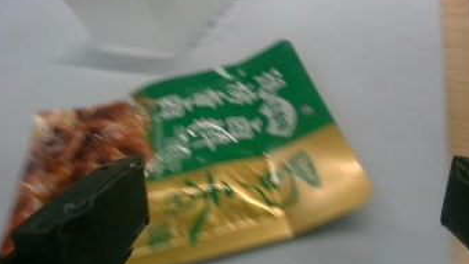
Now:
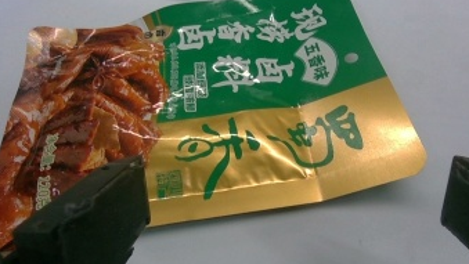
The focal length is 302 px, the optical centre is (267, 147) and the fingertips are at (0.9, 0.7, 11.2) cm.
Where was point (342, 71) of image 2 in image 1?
[299, 121]
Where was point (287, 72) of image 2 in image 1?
[254, 127]
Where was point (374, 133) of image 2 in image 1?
[328, 171]
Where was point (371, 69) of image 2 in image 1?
[322, 117]
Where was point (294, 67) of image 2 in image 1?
[260, 122]
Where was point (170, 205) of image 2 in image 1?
[159, 253]
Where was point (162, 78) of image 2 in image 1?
[149, 143]
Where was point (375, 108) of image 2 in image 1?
[328, 150]
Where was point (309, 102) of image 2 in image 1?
[273, 151]
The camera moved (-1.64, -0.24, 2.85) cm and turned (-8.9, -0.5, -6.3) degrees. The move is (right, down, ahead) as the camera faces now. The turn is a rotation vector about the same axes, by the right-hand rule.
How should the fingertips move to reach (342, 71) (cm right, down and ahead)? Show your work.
In image 1: (299, 121)
Lens distortion: small
With the camera's turn undone = (299, 121) rotated by (8.9, 0.5, 6.3) degrees = (308, 77)
Disparity in x = 308 - 342 = -34 px
Pixels from centre = 308 - 267 = 41 px
Depth = (focal length * move right - pixels from centre * move ahead) / disparity = (302 * (-1.64) - 41 * 2.85) / (-34) = (-495.28 - 116.85) / (-34) = -612.13 / (-34) = 18.0 cm
Right of the camera = (x - centre x) * depth / focal length = (342 - 267) * 18.0 / 302 = 4.5 cm
Down from the camera = (y - centre y) * depth / focal length = (71 - 147) * 18.0 / 302 = -4.5 cm
Offset = (right, down, depth) - fingertips = (4.5, -4.5, 18.0) - (0.9, 0.7, 11.2) = (3.6, -5.2, 6.8) cm
Between the fingers? no
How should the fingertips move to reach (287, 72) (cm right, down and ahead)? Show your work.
In image 1: (254, 127)
Lens distortion: small
With the camera's turn undone = (254, 127) rotated by (8.9, 0.5, 6.3) degrees = (261, 78)
Disparity in x = 261 - 287 = -26 px
Pixels from centre = 261 - 267 = -6 px
Depth = (focal length * move right - pixels from centre * move ahead) / disparity = (302 * (-1.64) - (-6) * 2.85) / (-26) = (-495.28 - (-17.1)) / (-26) = -478.18 / (-26) = 18.4 cm
Right of the camera = (x - centre x) * depth / focal length = (287 - 267) * 18.4 / 302 = 1.2 cm
Down from the camera = (y - centre y) * depth / focal length = (72 - 147) * 18.4 / 302 = -4.6 cm
Offset = (right, down, depth) - fingertips = (1.2, -4.6, 18.4) - (0.9, 0.7, 11.2) = (0.3, -5.3, 7.2) cm
Between the fingers? no
